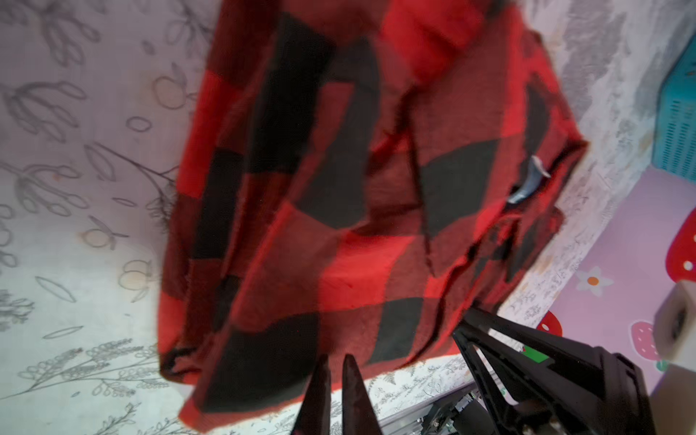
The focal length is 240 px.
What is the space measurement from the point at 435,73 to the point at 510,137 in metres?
0.033

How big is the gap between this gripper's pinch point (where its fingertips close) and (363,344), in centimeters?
2.4

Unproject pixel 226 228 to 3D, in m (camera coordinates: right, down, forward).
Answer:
(-0.041, 0.001, 0.088)

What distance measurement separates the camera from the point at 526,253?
0.579 ft

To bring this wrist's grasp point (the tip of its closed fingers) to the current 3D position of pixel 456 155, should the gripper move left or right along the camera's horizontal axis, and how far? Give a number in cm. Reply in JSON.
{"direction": "right", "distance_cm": 4.2}

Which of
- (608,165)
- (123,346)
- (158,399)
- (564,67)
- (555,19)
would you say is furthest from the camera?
(608,165)

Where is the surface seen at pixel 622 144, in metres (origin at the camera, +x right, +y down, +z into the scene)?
(0.394, -0.107, 0.337)

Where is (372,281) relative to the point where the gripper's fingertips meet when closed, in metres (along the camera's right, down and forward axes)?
(0.016, -0.028, 0.015)

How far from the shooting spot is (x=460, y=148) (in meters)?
0.083

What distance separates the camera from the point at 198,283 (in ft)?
0.297

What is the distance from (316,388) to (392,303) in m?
0.058

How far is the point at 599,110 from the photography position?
254 mm

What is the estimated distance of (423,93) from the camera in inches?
2.93

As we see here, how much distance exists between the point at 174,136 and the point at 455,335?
201 mm

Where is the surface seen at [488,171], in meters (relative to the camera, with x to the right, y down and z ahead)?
(0.057, -0.019, 0.092)

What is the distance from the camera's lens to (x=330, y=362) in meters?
0.101

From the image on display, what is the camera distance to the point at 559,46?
17.5cm

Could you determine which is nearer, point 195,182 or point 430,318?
point 195,182

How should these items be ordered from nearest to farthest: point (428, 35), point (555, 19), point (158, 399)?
point (428, 35) → point (158, 399) → point (555, 19)

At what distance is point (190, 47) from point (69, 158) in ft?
0.162

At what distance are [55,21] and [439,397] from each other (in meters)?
0.505

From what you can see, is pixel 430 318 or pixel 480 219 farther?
pixel 430 318

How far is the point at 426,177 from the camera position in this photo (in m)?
0.086

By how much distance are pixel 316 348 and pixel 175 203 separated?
7.3 centimetres

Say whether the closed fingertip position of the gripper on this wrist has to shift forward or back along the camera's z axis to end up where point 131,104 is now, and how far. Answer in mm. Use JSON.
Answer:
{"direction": "back", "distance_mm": 17}

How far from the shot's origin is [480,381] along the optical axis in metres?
0.183

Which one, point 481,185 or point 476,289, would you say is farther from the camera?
point 476,289
